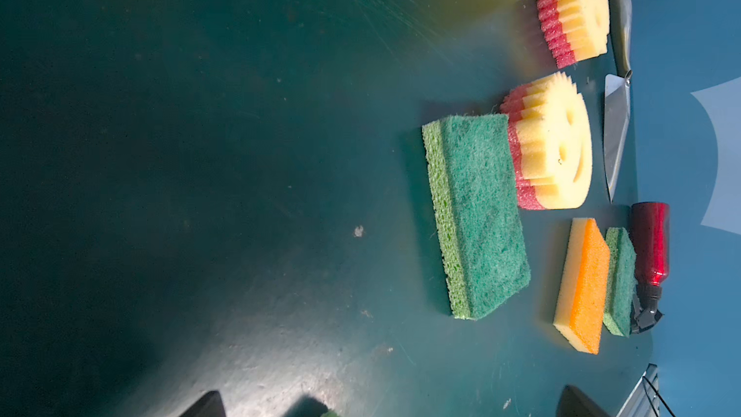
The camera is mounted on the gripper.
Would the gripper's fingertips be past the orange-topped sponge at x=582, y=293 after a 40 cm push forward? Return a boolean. true
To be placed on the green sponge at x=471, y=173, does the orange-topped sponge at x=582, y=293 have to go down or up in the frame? up
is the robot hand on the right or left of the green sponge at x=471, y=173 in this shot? left
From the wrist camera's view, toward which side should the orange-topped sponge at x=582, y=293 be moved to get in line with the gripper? left
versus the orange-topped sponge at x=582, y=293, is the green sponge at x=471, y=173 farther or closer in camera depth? closer
